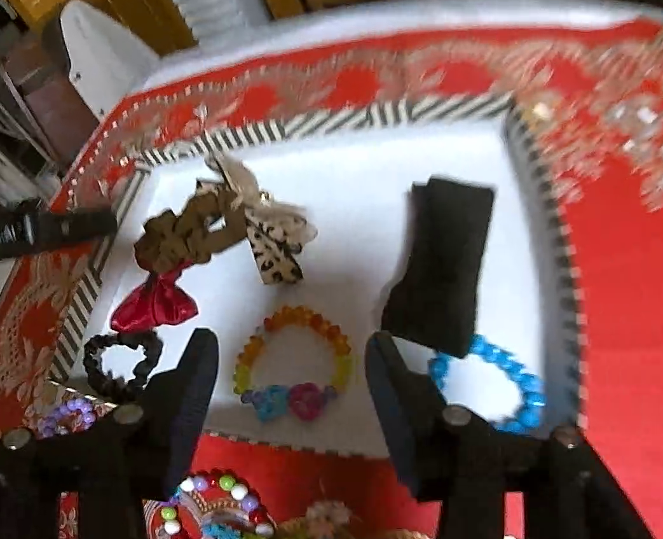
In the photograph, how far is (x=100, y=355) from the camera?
10.20 inches

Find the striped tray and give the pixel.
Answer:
[553,244]

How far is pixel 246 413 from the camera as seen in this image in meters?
0.215

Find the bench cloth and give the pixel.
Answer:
[642, 314]

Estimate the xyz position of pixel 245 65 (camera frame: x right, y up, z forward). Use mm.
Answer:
(-105, 258, 436)

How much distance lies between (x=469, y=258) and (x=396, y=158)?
122 millimetres

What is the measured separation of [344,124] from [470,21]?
24.6cm

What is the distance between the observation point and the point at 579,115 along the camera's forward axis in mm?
258

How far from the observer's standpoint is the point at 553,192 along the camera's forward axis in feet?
0.630

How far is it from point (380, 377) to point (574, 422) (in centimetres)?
10.8

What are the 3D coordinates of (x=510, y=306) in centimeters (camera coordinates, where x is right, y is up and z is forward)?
(10.2, -2.2, 20.6)

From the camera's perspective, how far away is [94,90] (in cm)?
77.4

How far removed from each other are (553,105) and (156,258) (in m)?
0.341

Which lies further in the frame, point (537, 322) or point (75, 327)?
point (75, 327)

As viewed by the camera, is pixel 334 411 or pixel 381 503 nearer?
pixel 381 503

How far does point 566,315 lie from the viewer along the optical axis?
17.1 cm

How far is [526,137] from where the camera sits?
0.222 m

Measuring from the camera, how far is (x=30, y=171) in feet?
5.865

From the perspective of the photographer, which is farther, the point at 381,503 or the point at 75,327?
the point at 75,327
